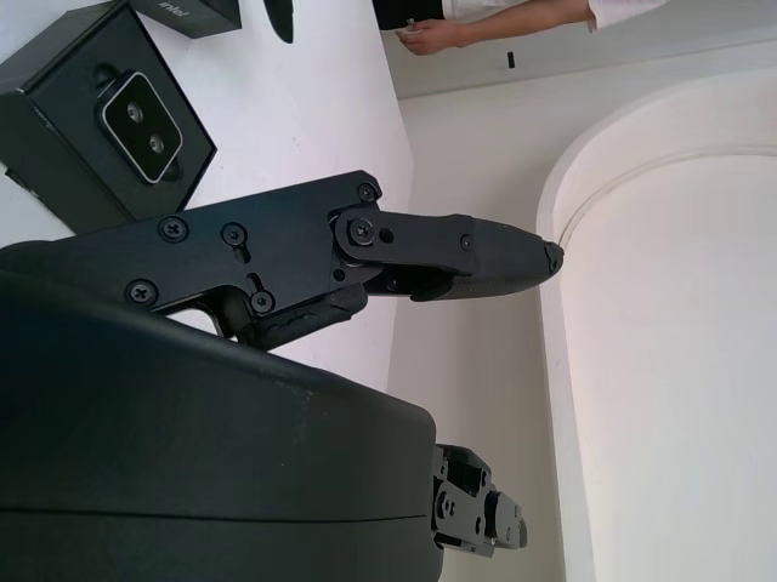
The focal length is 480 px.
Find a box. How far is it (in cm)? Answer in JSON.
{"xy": [71, 85], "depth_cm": 19.7}
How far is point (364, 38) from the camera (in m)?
0.644
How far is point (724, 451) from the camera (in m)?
0.542
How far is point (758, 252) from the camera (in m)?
0.657
